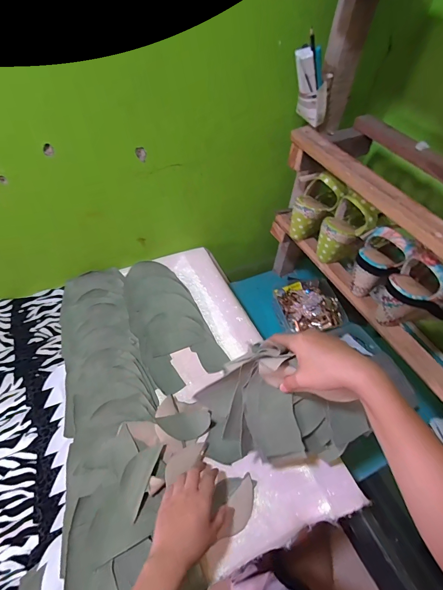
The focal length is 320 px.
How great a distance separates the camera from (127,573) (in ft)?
1.414

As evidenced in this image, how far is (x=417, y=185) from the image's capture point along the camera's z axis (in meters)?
0.787

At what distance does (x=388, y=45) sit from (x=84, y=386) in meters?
0.913

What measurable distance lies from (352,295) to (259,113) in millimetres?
415

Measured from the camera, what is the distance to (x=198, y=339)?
0.668 metres

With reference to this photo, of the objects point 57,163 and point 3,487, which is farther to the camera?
point 57,163

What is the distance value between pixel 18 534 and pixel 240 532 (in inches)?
12.25

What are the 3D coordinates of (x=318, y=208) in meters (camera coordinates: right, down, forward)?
(0.193, -0.173, 0.646)

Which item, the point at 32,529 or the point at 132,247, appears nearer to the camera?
the point at 32,529

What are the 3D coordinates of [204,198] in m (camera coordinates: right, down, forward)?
(-0.039, -0.228, 0.760)

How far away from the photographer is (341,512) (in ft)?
1.622

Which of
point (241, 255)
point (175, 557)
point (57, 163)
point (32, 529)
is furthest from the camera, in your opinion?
point (241, 255)

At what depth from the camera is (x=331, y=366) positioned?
1.155 feet

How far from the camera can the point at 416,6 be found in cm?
62.3

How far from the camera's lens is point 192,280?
75.9cm

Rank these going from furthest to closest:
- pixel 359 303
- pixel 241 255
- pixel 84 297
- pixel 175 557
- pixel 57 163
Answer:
1. pixel 241 255
2. pixel 84 297
3. pixel 359 303
4. pixel 57 163
5. pixel 175 557

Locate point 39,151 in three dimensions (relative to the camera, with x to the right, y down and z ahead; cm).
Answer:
(-30.1, -23.8, 53.5)

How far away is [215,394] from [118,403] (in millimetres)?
223

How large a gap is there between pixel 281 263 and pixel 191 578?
0.738 meters

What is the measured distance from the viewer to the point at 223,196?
2.569 feet

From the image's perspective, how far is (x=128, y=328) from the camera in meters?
0.667

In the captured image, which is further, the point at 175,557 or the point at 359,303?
the point at 359,303

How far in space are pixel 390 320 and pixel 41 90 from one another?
2.204 feet
